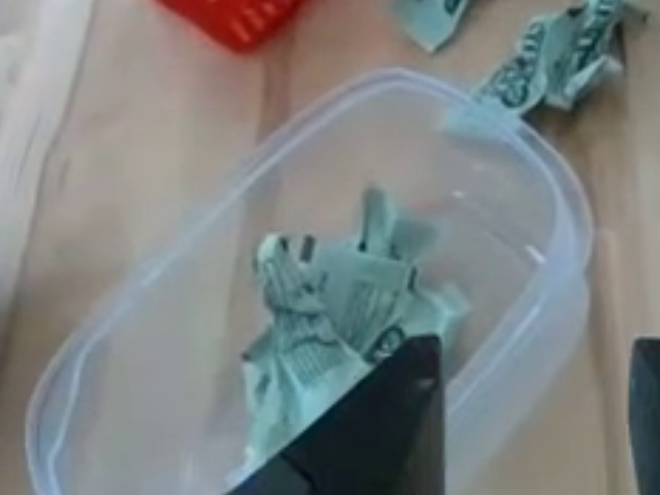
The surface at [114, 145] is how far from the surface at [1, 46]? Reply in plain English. My estimate is 114 mm.
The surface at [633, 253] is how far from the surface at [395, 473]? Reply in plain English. My estimate is 179 mm.
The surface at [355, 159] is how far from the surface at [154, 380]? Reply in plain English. My estimate is 94 mm.
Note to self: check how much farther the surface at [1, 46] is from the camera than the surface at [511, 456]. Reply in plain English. Just about 214 mm.
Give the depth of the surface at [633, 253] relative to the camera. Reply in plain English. 234 mm or so.
